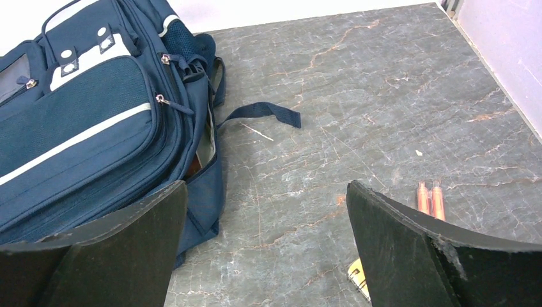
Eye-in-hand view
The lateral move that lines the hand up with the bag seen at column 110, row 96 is 17.9 centimeters left.
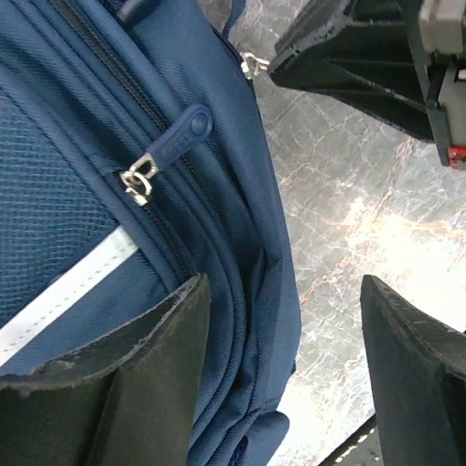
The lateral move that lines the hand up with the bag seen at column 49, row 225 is 7.9 centimeters left.
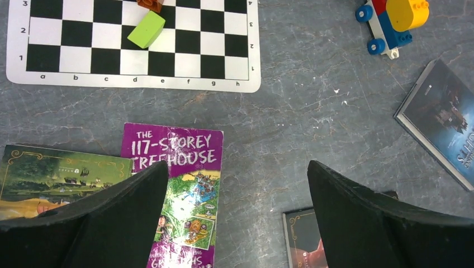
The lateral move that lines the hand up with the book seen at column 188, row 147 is 6.6 centimeters left.
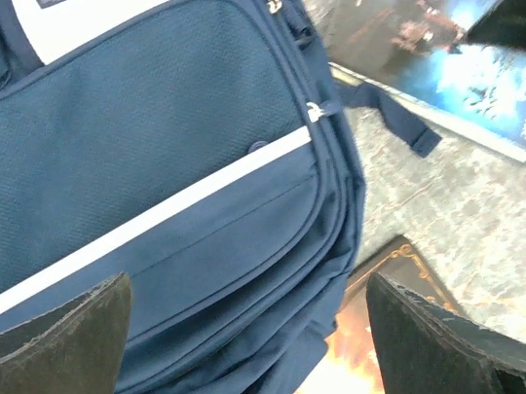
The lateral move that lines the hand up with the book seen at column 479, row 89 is 20.2 centimeters right.
